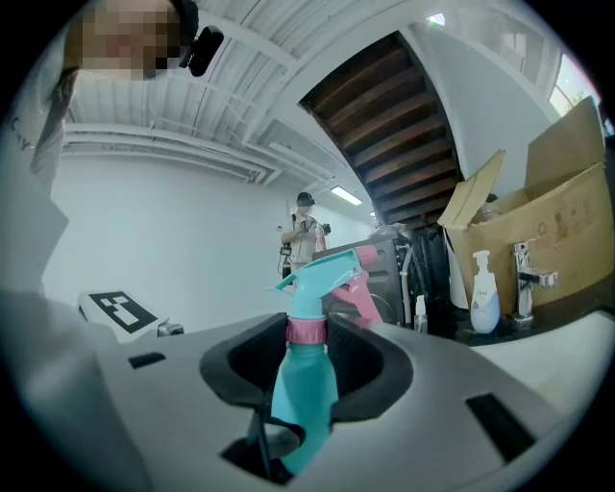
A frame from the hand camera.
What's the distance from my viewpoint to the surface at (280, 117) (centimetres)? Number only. 126.3
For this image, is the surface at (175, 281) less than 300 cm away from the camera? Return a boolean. true
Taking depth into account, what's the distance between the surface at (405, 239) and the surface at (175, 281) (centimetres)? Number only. 205.6
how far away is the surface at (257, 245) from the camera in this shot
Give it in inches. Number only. 78.9
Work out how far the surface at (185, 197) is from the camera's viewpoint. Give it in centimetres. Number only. 146.0
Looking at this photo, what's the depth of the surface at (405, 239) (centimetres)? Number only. 65.8
